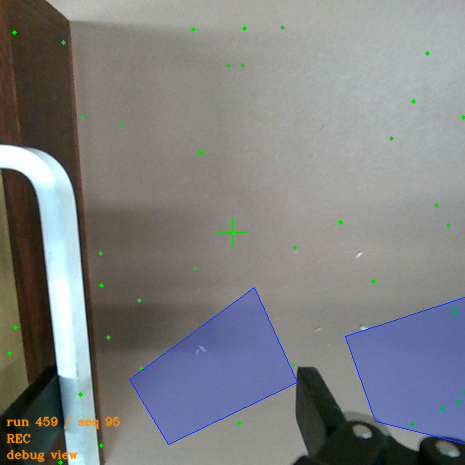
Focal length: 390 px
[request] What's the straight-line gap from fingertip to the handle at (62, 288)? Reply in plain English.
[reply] It's 0.070m.
